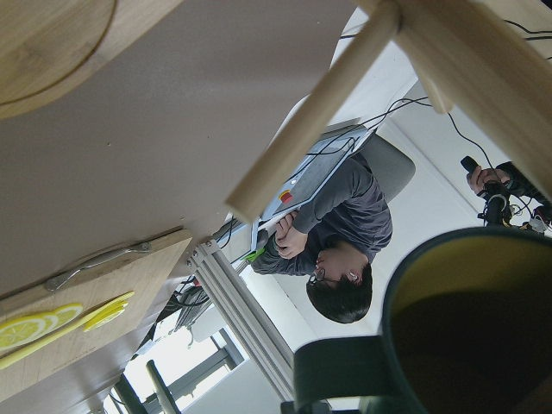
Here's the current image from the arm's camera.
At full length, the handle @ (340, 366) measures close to 2.7 cm.
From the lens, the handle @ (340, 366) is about 11.3 cm away.
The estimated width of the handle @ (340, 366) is 1.6 cm.
